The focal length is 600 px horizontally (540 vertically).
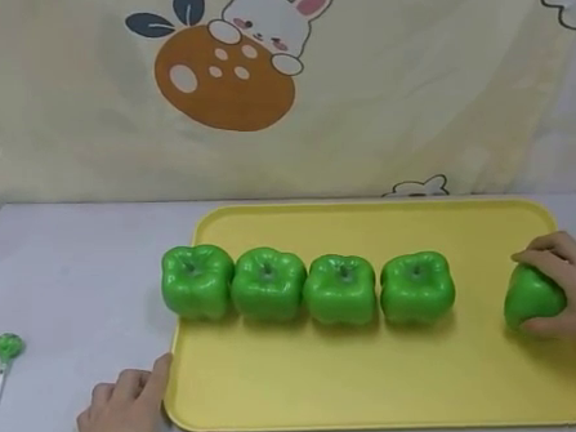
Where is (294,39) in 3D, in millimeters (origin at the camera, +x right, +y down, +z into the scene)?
(7, -169, 531)

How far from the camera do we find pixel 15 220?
782 millimetres

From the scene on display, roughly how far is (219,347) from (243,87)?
0.944ft

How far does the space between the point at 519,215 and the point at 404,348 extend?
0.242 metres

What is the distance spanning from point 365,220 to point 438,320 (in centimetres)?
17.2

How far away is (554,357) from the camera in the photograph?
568 millimetres

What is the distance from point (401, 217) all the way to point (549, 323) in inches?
10.09

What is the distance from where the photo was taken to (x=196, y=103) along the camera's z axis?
61.5 centimetres

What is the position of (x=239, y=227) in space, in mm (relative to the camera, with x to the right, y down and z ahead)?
(-56, 17, 731)

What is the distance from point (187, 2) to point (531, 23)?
0.298 m

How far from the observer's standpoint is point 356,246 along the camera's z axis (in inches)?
26.76

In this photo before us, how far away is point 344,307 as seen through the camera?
22.26 inches

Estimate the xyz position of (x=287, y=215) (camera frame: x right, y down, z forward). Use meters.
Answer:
(0.001, 0.000, 0.740)

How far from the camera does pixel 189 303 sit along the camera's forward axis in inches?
23.61

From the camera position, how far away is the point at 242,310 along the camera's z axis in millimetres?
601

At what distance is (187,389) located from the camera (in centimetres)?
58.9

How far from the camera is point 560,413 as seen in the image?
53.1cm

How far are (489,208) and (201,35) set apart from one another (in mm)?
400
